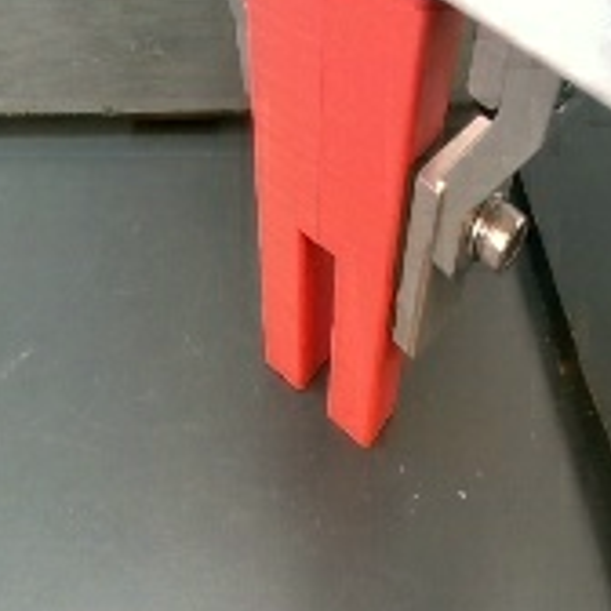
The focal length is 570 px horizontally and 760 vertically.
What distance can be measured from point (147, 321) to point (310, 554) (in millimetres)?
82

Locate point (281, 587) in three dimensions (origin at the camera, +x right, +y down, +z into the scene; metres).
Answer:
(-0.006, 0.054, 0.143)

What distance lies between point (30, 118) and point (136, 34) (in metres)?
0.052

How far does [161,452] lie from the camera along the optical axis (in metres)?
0.164

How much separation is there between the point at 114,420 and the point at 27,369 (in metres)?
0.034

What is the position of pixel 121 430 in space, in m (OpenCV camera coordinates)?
(-0.054, 0.028, 0.167)

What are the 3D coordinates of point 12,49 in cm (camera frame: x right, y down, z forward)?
(-11.7, -7.7, 23.5)

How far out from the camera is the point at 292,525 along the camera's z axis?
15.2 centimetres

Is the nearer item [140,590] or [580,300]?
[140,590]

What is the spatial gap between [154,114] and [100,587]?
15.1 centimetres

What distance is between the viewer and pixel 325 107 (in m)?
0.117

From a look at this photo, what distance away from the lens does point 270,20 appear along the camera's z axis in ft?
0.378

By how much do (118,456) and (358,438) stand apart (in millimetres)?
69

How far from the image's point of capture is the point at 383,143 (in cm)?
11.1

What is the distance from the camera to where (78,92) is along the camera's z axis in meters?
0.237

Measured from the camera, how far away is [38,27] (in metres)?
0.234

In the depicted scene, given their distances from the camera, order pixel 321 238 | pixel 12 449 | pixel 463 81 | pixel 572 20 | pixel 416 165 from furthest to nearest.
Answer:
pixel 463 81, pixel 12 449, pixel 321 238, pixel 416 165, pixel 572 20

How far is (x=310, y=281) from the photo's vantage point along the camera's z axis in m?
0.155

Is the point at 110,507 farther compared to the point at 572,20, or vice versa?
the point at 110,507

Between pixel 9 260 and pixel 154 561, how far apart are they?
108mm

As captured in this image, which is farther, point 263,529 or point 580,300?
point 580,300

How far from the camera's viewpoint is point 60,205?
0.220 m

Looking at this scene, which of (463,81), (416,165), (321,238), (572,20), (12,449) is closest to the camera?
(572,20)
